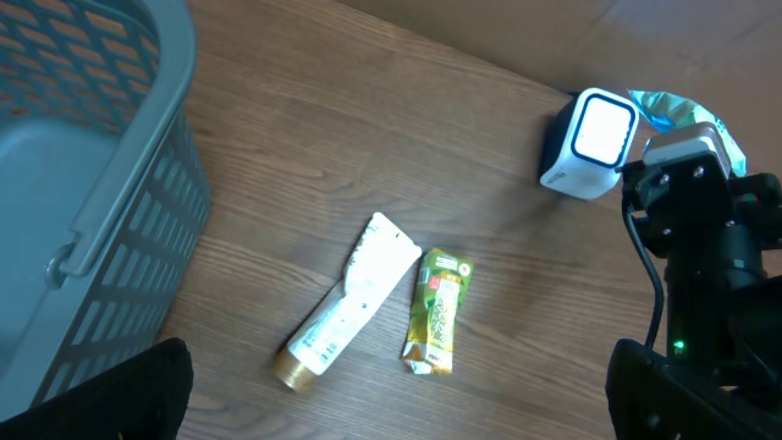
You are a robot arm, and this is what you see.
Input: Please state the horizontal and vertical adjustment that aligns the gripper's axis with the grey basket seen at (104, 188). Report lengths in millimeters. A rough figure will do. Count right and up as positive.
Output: (-142, 1)
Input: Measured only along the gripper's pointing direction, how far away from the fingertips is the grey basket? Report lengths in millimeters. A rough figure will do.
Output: 111
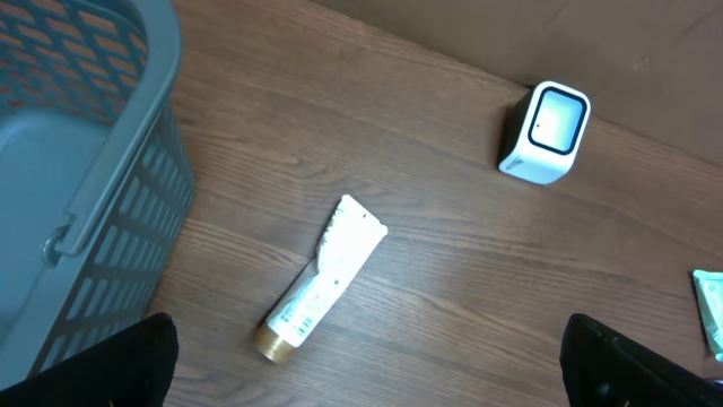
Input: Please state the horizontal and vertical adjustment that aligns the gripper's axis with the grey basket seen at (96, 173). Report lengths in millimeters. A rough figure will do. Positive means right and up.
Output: (-143, 2)
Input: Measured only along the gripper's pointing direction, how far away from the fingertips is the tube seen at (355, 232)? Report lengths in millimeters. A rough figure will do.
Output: 331
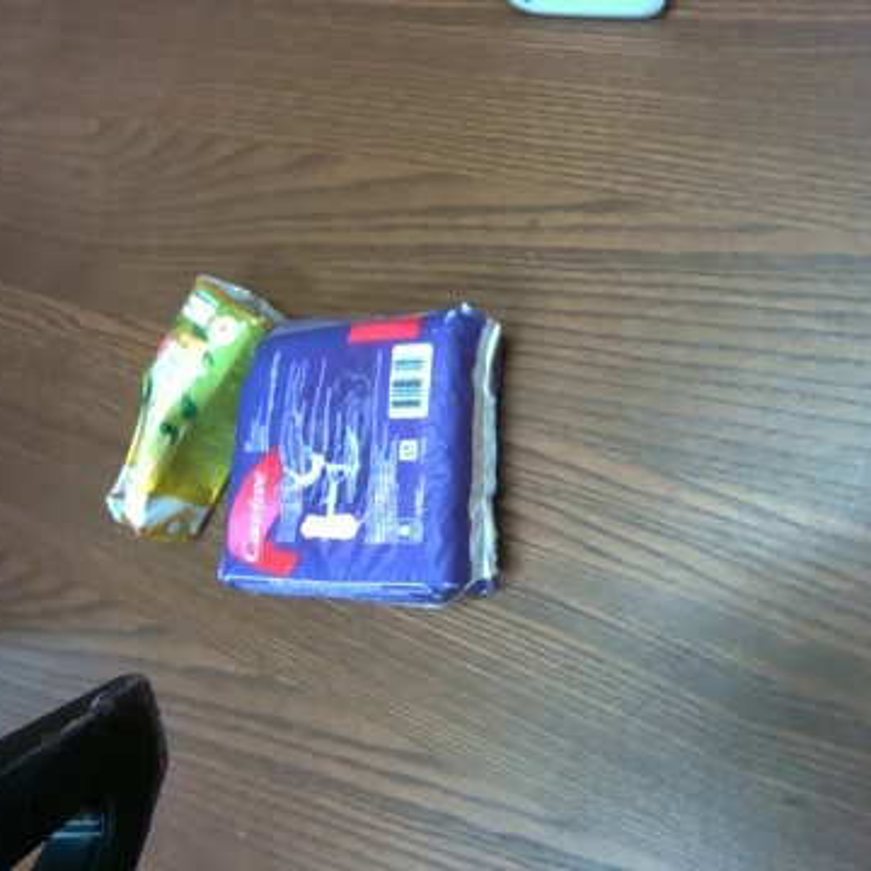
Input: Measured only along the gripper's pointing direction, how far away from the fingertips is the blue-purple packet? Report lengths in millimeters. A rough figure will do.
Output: 233
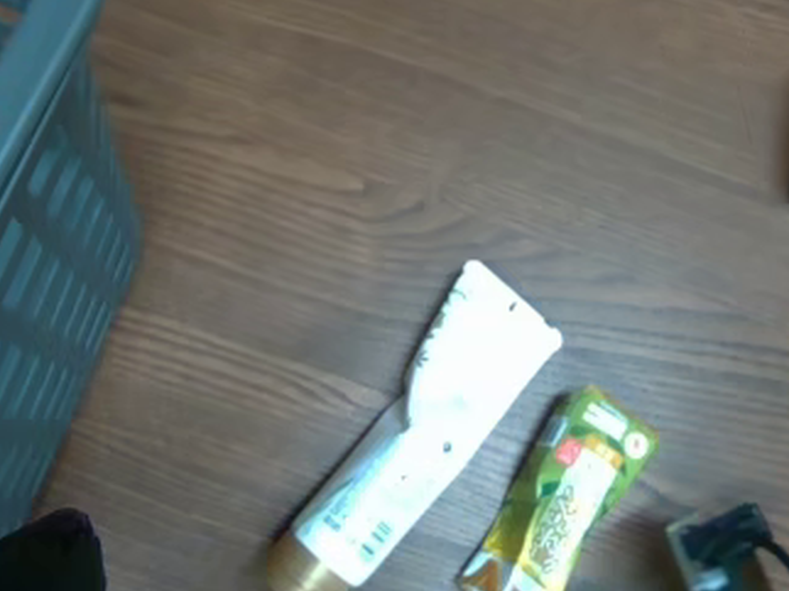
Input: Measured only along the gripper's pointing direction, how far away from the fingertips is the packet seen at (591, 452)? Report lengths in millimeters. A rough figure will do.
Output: 283
